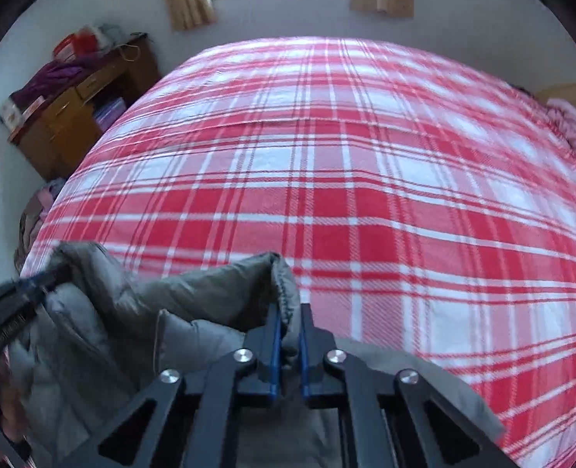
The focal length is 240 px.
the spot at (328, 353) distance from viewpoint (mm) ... 76
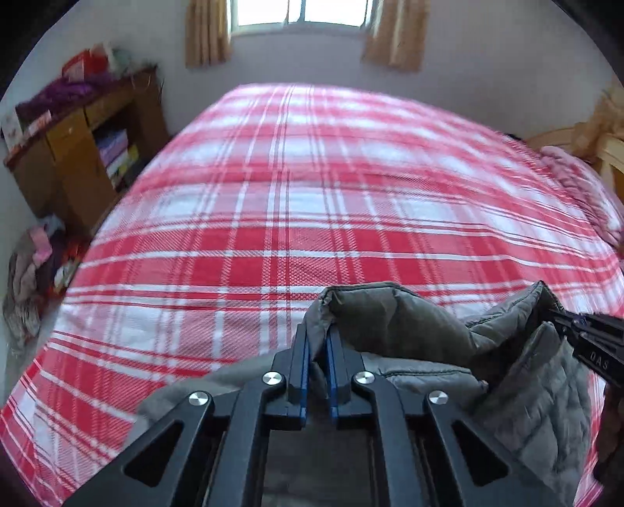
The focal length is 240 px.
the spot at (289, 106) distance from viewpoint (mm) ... 547
